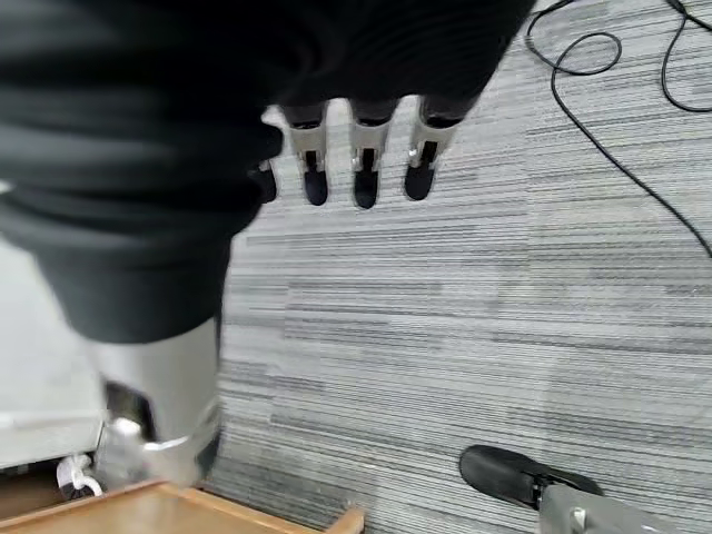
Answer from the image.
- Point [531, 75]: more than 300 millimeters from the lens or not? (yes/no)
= yes
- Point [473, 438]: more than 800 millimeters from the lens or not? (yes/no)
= no
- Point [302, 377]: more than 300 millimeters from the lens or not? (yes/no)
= yes
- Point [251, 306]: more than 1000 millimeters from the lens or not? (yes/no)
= no
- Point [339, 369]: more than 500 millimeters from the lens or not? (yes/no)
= yes
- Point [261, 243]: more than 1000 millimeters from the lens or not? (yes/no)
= no
